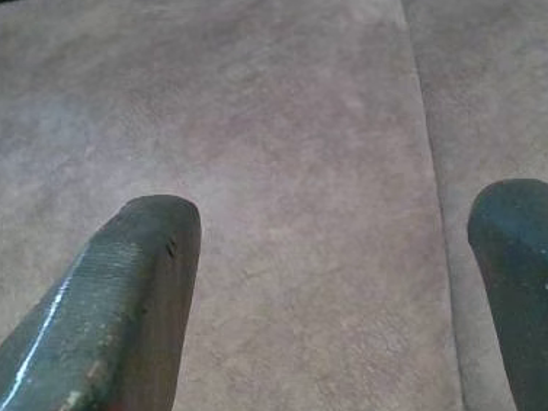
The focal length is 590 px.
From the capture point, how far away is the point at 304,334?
34.8 cm

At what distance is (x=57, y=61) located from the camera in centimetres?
52.1

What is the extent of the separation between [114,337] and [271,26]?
0.484m

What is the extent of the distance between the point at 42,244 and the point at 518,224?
36.1 cm

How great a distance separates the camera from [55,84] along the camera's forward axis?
0.496m

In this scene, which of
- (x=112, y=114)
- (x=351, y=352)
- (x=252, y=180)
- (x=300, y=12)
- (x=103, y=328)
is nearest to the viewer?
(x=103, y=328)

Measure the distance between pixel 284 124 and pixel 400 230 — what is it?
118mm

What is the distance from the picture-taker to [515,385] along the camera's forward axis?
3.46 inches

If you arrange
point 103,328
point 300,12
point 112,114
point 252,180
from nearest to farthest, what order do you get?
point 103,328, point 252,180, point 112,114, point 300,12

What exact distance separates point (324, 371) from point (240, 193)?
0.127m

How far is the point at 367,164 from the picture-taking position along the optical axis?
1.336 ft

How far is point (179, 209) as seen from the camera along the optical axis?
94mm

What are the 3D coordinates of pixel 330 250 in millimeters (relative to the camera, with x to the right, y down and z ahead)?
(36, 28, 371)

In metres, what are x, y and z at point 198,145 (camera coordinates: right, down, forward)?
(-0.054, -0.043, 0.425)

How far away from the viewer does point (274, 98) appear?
0.450m

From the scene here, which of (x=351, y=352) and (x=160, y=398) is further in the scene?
(x=351, y=352)

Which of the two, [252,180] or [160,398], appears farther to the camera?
[252,180]

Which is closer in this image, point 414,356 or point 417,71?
point 414,356

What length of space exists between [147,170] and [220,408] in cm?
16.9

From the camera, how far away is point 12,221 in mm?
408

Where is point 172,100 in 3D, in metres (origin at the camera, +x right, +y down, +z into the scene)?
(-0.078, -0.081, 0.458)

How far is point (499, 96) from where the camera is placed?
431 mm

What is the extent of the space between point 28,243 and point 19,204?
3.6cm
